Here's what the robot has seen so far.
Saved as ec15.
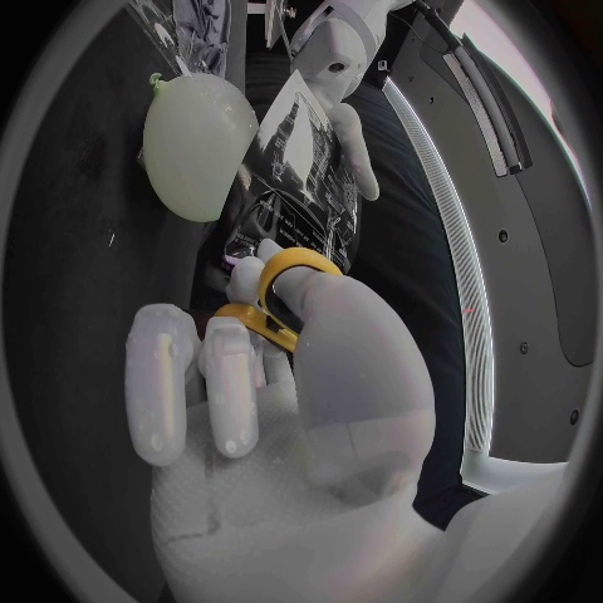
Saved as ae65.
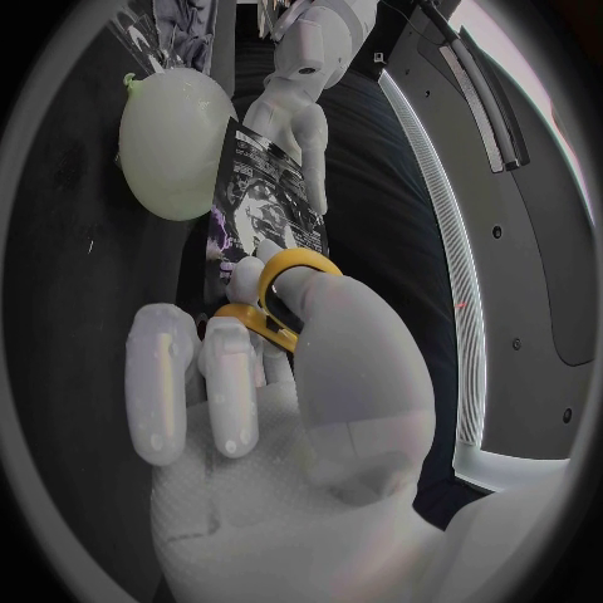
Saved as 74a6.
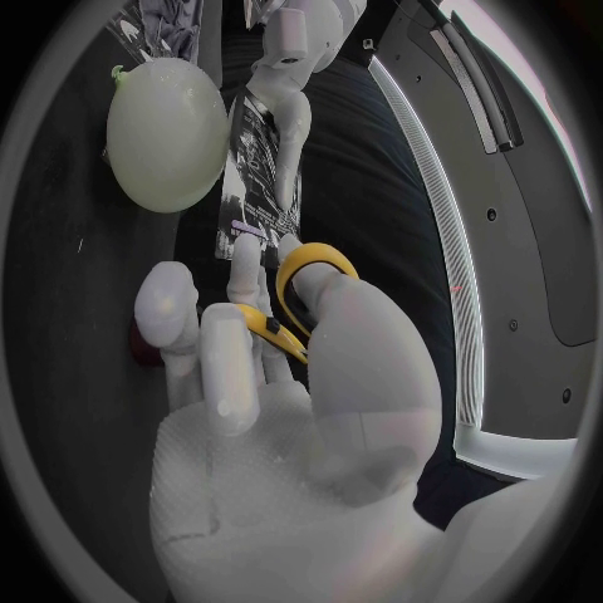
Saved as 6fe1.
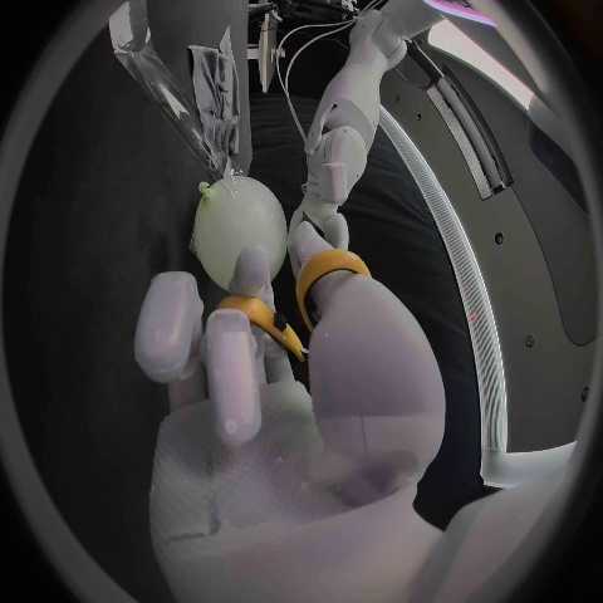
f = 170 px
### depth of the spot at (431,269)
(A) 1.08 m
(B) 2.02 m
(A) 1.08 m

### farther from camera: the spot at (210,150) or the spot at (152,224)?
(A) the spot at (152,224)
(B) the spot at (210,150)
(B) the spot at (210,150)

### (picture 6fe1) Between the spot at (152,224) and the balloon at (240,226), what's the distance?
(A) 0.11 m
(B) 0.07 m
(A) 0.11 m

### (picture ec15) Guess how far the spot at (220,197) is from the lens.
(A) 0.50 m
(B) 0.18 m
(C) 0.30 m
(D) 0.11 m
(B) 0.18 m

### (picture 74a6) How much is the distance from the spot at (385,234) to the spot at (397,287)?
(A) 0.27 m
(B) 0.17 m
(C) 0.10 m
(A) 0.27 m

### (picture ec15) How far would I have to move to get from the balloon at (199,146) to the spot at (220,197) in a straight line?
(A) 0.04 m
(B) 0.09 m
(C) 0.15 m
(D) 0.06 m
(D) 0.06 m

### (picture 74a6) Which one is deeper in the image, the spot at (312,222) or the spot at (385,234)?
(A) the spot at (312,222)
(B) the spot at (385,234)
(B) the spot at (385,234)

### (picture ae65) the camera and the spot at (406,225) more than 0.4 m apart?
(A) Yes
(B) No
(A) Yes

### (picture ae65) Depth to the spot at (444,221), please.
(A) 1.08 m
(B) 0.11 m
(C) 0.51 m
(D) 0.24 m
(A) 1.08 m

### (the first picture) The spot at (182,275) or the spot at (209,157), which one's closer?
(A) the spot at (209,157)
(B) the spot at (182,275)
(A) the spot at (209,157)

